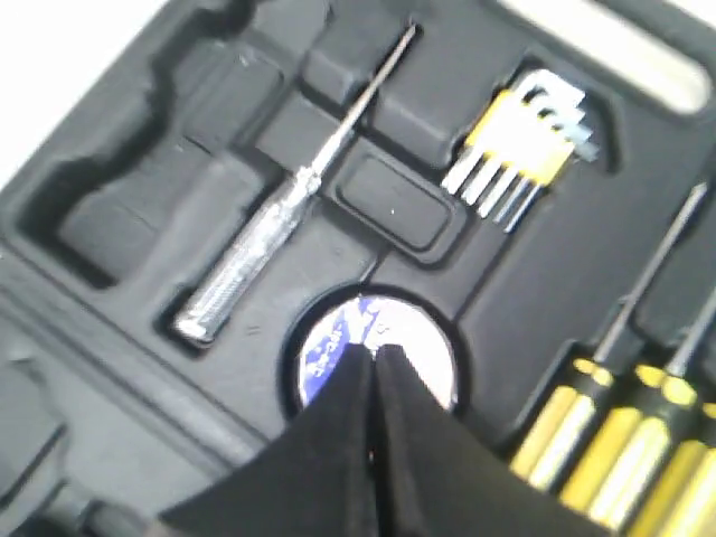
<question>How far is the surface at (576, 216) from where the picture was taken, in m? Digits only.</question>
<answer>0.201</answer>
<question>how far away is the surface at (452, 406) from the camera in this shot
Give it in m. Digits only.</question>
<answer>0.187</answer>
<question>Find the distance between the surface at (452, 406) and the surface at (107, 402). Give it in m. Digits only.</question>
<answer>0.114</answer>
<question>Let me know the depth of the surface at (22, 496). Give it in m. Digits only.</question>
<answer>0.183</answer>
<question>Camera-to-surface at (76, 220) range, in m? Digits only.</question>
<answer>0.204</answer>
